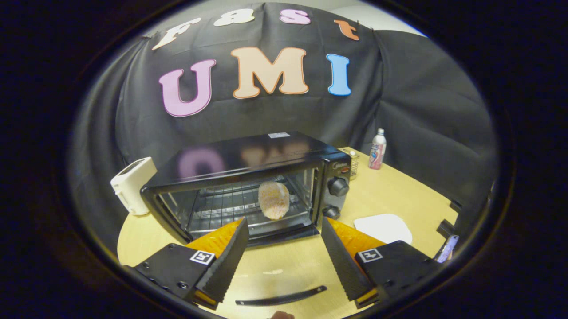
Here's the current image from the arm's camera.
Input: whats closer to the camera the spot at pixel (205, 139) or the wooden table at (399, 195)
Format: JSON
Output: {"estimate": "wooden table at (399, 195)"}
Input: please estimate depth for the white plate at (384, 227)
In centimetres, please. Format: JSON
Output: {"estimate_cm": 24.9}
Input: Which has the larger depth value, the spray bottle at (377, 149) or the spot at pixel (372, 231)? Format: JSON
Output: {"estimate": "spray bottle at (377, 149)"}
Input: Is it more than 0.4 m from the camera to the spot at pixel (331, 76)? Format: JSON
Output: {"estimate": true}
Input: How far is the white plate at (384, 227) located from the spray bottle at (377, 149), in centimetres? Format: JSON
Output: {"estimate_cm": 37.1}
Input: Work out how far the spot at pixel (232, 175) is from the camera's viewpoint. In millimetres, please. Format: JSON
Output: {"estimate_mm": 161}
